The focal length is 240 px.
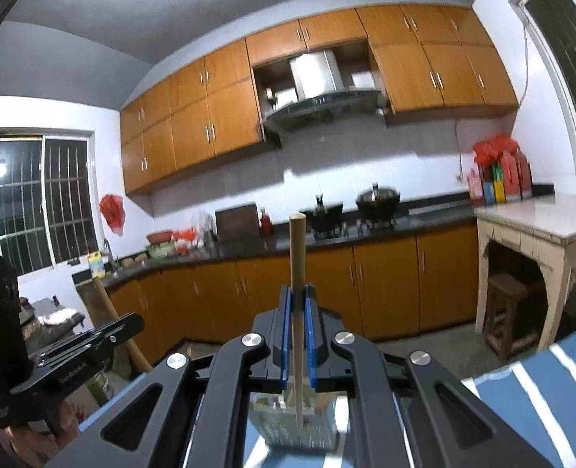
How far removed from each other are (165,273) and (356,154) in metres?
1.826

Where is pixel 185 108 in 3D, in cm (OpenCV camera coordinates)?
(-89.1, -106.7, 174.8)

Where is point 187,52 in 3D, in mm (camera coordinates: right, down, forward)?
(-974, -1705, 1675)

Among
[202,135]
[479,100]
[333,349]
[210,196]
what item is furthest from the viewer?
[210,196]

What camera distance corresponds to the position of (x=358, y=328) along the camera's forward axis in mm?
1448

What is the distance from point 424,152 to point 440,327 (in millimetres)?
1312

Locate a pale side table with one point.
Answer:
(542, 231)

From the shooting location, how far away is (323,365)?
69mm

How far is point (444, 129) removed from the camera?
154.0cm

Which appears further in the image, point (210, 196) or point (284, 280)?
point (210, 196)

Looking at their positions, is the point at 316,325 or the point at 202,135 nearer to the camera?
the point at 316,325

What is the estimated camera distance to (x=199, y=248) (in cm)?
215.4

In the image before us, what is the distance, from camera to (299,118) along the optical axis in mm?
1622

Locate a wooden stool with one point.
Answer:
(507,310)

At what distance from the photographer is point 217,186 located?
2.196 metres

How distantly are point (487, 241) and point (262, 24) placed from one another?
7.382 ft

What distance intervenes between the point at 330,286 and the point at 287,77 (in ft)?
5.621

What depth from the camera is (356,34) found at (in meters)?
1.273

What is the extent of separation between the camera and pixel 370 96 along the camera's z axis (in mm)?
1338
